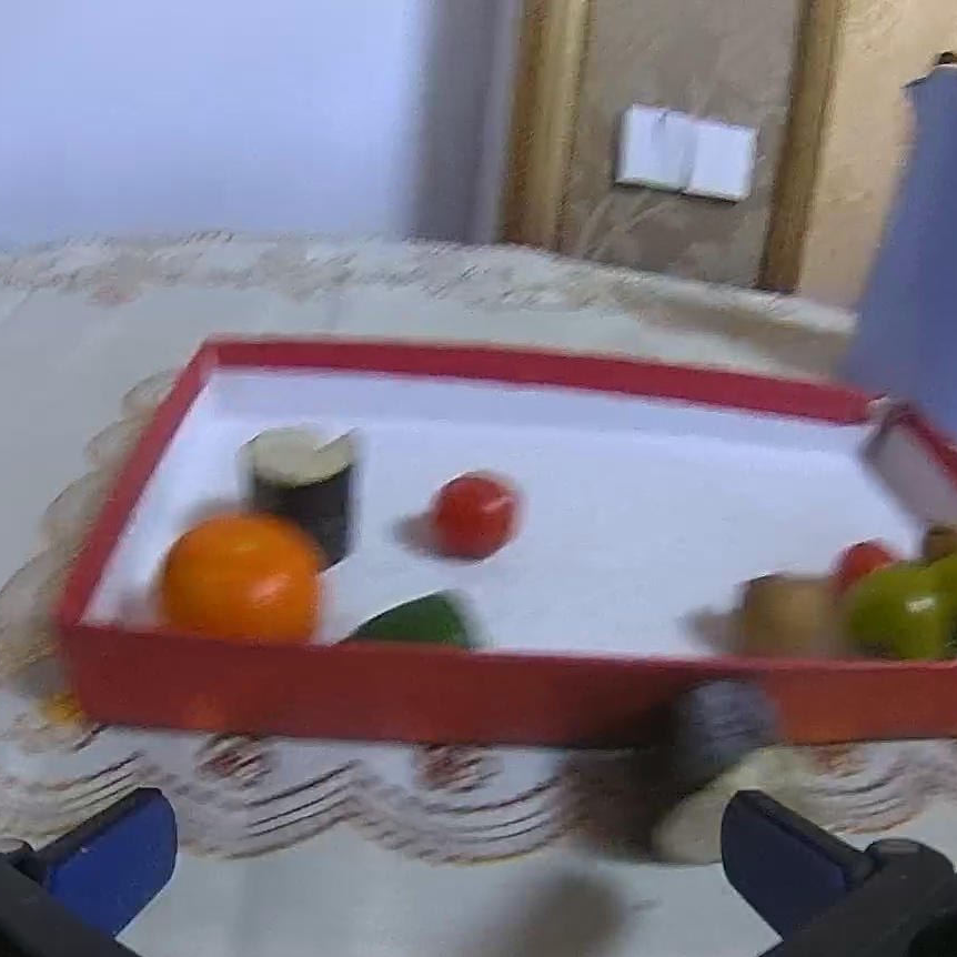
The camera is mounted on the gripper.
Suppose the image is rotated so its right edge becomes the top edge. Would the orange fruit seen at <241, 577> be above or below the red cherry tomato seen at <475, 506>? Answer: below
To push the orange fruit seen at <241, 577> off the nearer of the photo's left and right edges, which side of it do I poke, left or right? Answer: right
